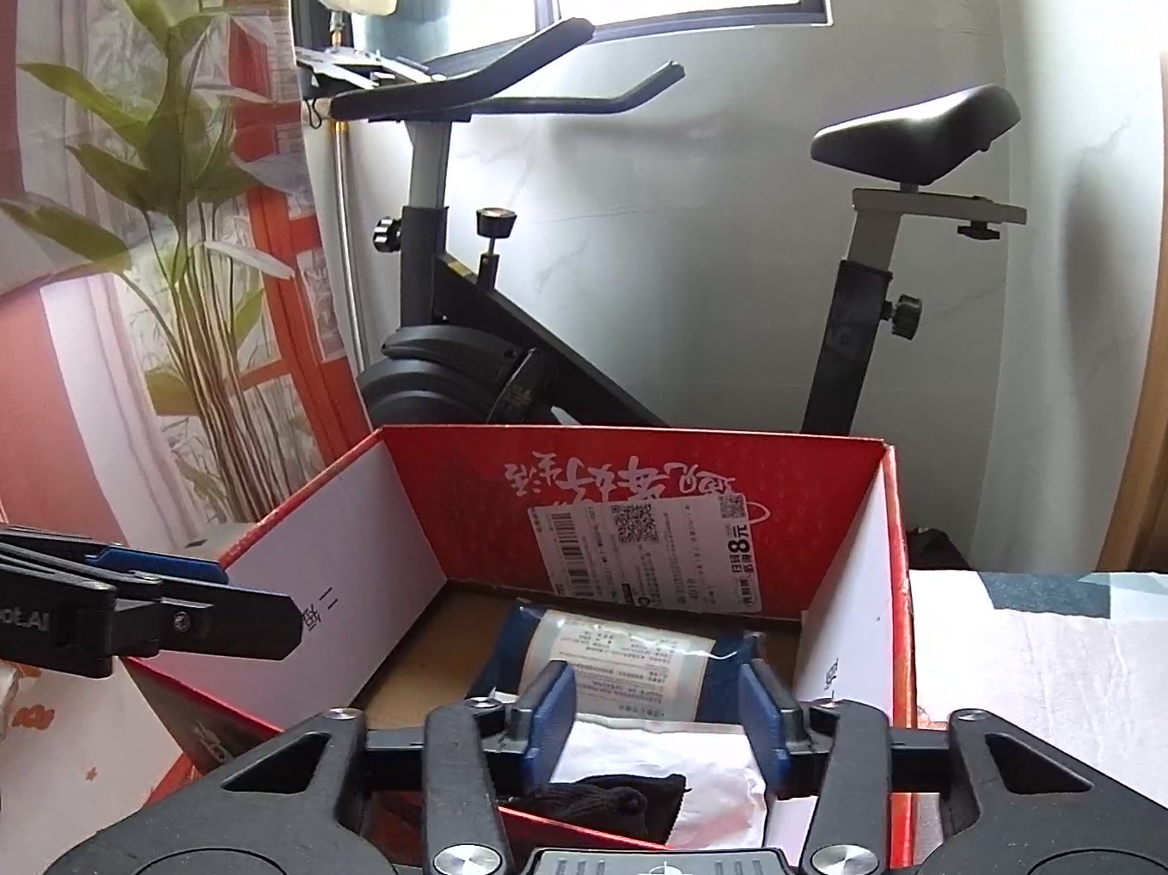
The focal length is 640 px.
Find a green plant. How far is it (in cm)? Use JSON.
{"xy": [190, 223], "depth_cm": 48.8}
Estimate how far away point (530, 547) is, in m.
0.392
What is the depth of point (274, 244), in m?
0.612
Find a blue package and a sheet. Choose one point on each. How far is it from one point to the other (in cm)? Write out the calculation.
Blue package: pixel (620, 644), depth ≈ 31.2 cm
Sheet: pixel (1075, 695), depth ≈ 30.1 cm
Gap across the image ≈ 26.1 cm
Depth gap = 31.2 - 30.1 = 1.1 cm
Distance = sqrt(gap across the image^2 + depth gap^2) = sqrt(26.1^2 + 1.1^2) = 26.1 cm
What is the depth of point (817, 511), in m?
0.327
